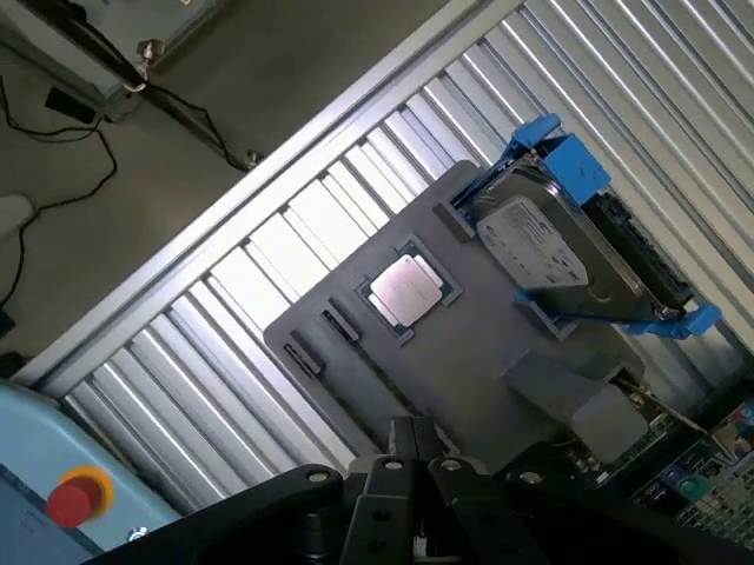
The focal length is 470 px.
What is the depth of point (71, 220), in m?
1.200
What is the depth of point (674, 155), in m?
0.361
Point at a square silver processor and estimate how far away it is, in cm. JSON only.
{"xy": [407, 291], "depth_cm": 33.5}
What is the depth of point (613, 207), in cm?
20.3
